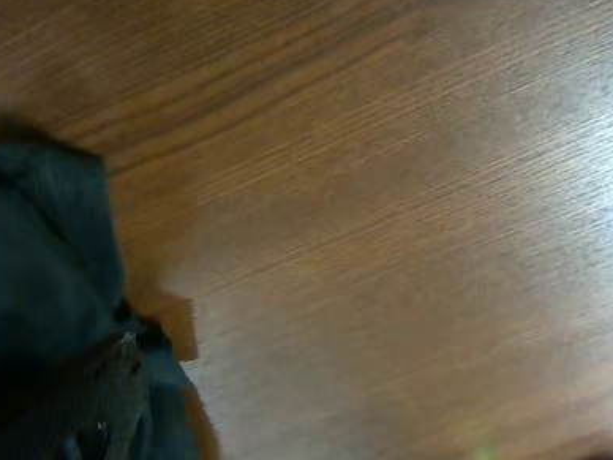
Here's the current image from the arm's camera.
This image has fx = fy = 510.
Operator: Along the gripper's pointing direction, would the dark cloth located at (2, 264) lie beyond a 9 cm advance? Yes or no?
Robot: yes
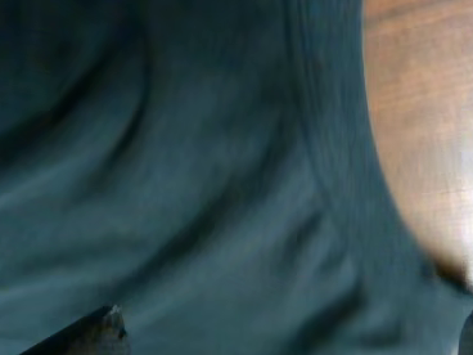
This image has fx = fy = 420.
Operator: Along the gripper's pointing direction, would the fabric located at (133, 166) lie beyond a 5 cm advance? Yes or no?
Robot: yes
